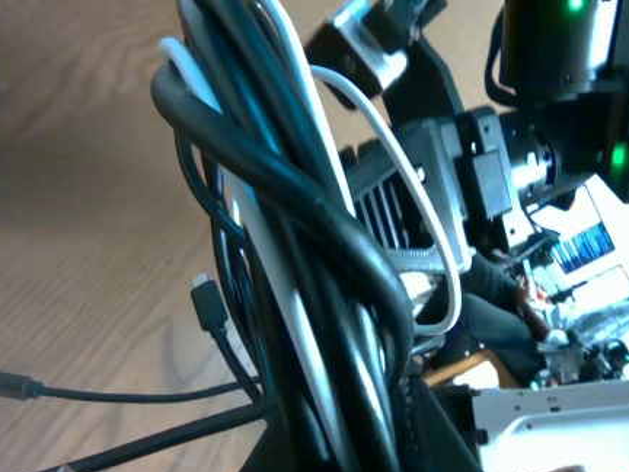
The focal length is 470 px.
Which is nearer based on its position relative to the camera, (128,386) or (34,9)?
(128,386)

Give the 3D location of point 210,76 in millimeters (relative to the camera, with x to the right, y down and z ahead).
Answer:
(-15, -24, 73)

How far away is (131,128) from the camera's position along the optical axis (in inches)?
20.10

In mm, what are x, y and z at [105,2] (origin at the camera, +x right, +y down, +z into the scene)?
(-247, -279, 590)

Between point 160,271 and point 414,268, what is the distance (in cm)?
31.0

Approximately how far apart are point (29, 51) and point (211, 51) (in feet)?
1.53

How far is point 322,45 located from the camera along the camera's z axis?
22.8cm

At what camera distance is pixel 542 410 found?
1.190 ft

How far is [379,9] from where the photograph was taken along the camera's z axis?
210 millimetres

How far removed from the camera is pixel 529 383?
171.8cm

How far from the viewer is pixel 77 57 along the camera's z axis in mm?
499

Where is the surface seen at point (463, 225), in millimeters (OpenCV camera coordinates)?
(64, -5, 199)

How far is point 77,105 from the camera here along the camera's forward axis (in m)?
0.46

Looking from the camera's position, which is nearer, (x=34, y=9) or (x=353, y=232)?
(x=353, y=232)

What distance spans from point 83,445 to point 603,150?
356 mm

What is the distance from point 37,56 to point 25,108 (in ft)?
0.24

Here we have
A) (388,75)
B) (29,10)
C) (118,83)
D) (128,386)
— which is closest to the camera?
(388,75)

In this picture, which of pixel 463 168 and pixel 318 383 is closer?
pixel 318 383

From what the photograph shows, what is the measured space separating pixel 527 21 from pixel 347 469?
8.91 inches

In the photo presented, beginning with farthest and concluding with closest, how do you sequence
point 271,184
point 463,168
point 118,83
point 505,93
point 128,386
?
point 118,83 → point 128,386 → point 505,93 → point 463,168 → point 271,184

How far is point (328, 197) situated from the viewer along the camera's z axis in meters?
0.07

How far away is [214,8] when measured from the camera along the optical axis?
0.241 ft

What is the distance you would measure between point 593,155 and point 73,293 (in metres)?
0.36
